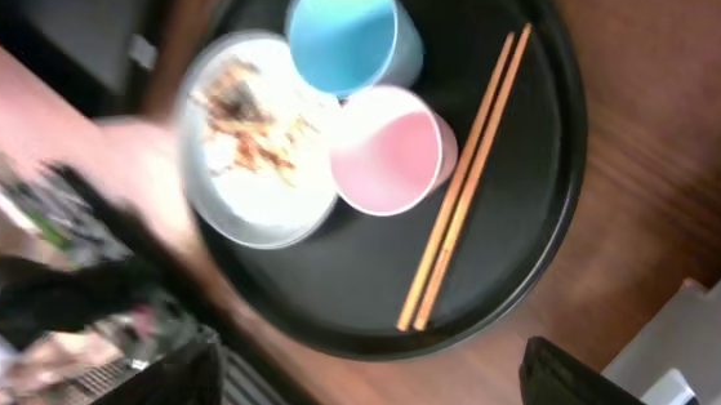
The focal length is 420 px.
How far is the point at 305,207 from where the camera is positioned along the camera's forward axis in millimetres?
378

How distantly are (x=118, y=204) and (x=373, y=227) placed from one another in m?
0.333

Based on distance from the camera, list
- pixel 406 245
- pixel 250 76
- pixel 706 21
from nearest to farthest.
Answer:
pixel 706 21, pixel 406 245, pixel 250 76

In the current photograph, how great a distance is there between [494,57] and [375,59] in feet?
0.298

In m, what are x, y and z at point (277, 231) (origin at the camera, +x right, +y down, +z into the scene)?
(-0.076, 0.027, 0.391)

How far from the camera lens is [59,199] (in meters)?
0.520

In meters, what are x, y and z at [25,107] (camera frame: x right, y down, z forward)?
(-0.446, -0.126, 0.561)

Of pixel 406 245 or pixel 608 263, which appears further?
pixel 406 245

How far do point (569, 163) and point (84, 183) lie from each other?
1.781ft

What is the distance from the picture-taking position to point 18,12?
0.539m

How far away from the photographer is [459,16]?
1.003ft

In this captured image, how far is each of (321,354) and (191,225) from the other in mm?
195

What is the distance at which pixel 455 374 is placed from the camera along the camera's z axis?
0.341 metres

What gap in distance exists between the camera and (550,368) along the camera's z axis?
79 millimetres

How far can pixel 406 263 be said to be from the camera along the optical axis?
347mm

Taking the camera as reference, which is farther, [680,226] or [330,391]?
[330,391]

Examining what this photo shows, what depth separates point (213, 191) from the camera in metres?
0.421

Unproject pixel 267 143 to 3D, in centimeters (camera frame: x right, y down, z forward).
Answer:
(-8.2, -5.2, 37.4)

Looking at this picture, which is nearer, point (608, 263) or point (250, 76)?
point (608, 263)

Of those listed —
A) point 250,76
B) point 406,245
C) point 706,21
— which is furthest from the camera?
point 250,76

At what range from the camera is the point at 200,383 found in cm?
8.4

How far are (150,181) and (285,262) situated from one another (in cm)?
19.6

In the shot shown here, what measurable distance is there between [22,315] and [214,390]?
0.356m
